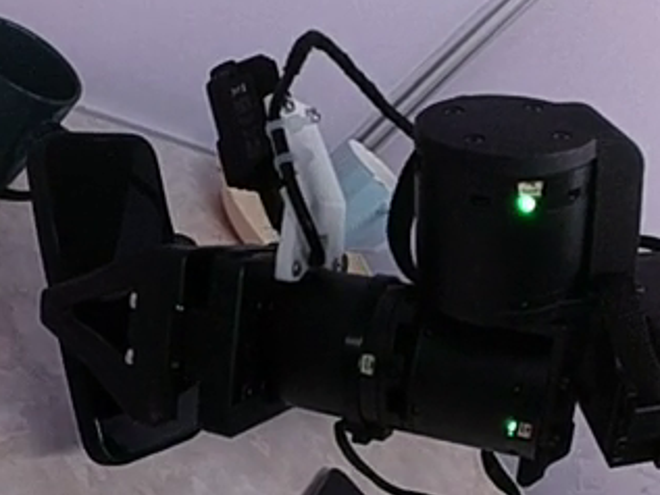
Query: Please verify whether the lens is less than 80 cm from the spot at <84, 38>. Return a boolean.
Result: True
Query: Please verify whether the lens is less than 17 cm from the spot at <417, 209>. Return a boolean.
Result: False
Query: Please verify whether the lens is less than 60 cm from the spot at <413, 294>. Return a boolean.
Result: True
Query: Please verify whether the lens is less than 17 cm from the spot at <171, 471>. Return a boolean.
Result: False
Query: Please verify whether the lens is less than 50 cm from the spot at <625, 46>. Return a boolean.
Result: False
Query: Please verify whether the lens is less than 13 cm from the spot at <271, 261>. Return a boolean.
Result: False
